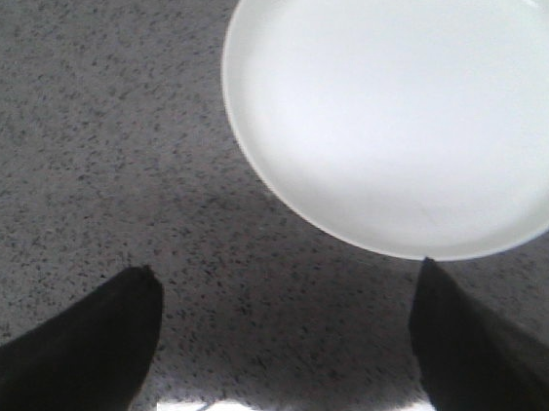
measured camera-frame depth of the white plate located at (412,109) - 244mm
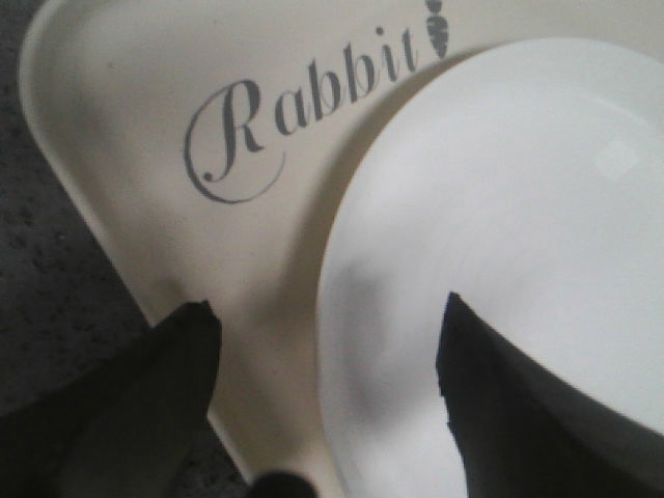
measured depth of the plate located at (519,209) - 175mm
